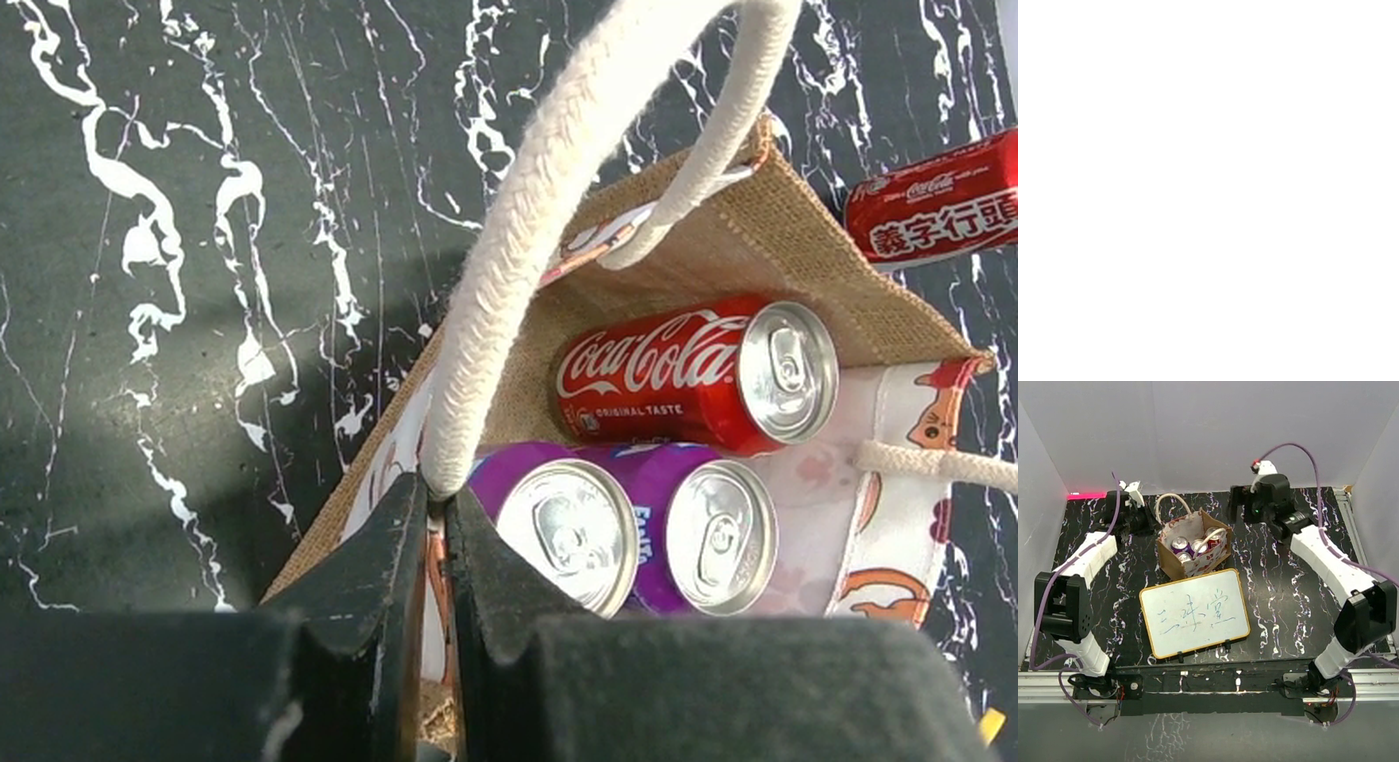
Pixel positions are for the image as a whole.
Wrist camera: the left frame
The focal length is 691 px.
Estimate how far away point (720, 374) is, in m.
0.247
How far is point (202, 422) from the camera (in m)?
0.271
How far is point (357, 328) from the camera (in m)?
0.303
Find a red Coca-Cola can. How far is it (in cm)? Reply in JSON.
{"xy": [693, 370], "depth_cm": 25.3}
